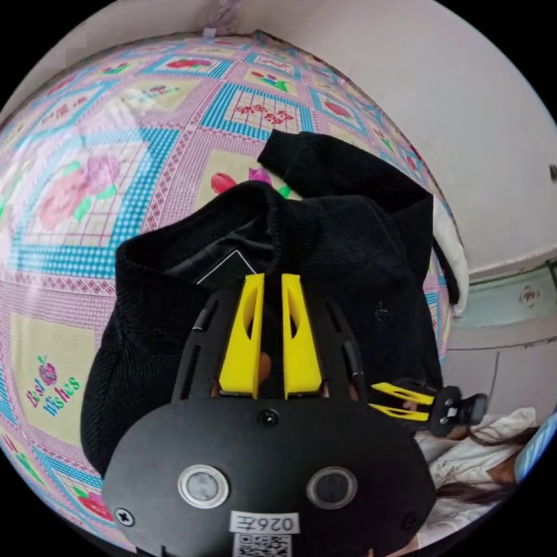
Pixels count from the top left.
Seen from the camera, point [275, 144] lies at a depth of 228 millimetres.
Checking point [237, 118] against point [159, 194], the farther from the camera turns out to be point [237, 118].
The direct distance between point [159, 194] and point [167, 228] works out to 56 millimetres.
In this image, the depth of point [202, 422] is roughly 42 millimetres.
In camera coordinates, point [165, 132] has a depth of 183 millimetres.
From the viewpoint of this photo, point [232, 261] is 181 millimetres away.
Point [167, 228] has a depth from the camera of 160 millimetres.
